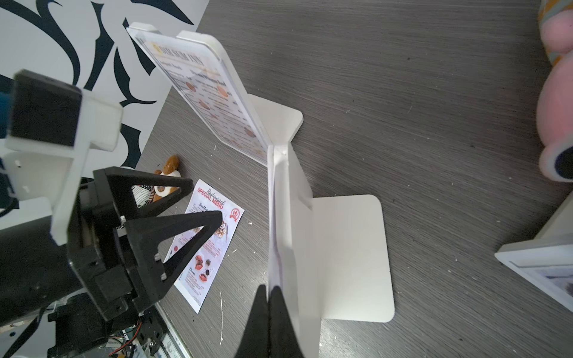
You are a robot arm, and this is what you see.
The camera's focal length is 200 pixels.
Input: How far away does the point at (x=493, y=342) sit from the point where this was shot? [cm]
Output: 20.5 centimeters
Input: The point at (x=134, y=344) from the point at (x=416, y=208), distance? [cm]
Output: 59.0 centimeters
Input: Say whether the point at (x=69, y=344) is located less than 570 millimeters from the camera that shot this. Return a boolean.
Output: True
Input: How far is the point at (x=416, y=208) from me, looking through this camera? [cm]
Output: 25.3 centimeters
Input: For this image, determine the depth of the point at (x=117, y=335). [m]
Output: 0.425 meters
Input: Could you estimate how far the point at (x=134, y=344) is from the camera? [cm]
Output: 42.8 centimeters
